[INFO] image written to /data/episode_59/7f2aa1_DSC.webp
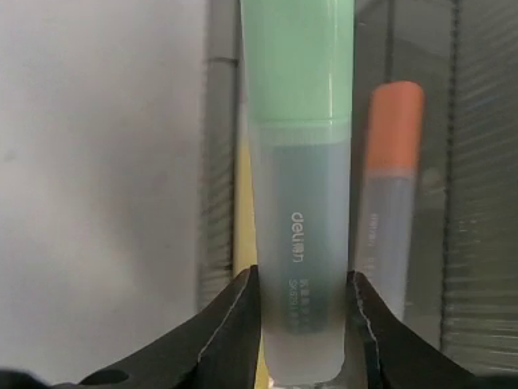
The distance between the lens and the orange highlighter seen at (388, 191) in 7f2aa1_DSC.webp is 21.7 centimetres.
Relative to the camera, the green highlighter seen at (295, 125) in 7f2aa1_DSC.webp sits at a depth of 12.6 centimetres.
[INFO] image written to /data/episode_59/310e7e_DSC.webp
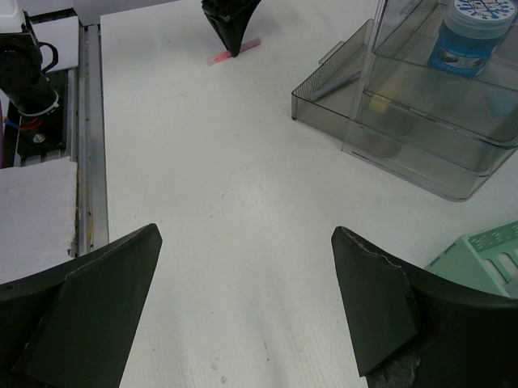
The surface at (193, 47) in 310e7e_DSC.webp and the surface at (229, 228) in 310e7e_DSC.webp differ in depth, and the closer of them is the surface at (229, 228) in 310e7e_DSC.webp.
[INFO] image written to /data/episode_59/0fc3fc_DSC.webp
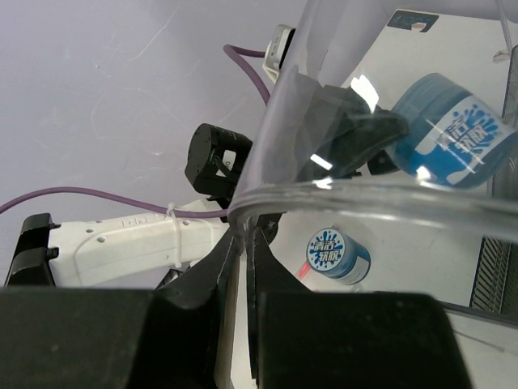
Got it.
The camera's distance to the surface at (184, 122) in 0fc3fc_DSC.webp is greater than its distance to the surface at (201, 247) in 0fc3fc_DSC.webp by 24.7 centimetres.
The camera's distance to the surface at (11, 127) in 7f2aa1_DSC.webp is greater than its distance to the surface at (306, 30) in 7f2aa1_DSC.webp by 12.6 centimetres.
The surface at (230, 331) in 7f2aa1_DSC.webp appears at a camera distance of 9.9 centimetres.
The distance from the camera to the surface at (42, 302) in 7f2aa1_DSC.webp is 23.7 centimetres.
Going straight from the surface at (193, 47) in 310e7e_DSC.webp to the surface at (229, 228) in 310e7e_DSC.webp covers 41.0 centimetres.
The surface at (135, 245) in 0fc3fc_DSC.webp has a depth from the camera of 32.5 centimetres.
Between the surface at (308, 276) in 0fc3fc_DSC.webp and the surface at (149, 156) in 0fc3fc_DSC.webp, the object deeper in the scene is the surface at (149, 156) in 0fc3fc_DSC.webp.
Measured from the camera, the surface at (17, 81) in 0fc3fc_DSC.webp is 46.1 centimetres away.
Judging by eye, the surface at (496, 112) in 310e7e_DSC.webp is 30.3 centimetres from the camera.
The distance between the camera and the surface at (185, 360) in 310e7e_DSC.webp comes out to 32.6 centimetres.
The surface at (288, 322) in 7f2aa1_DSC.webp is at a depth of 14.3 centimetres.
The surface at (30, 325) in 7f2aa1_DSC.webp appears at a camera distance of 23.4 centimetres.
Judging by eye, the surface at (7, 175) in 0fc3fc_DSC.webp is 51.8 centimetres from the camera.
